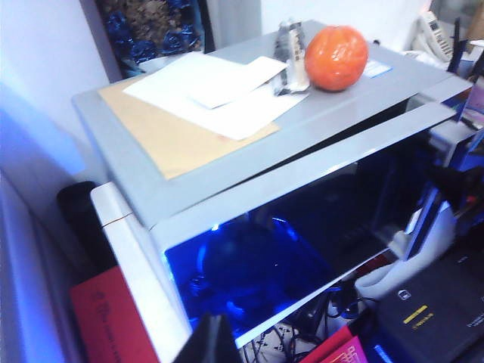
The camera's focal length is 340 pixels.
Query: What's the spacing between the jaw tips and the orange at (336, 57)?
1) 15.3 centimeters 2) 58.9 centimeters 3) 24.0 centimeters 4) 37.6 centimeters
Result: 4
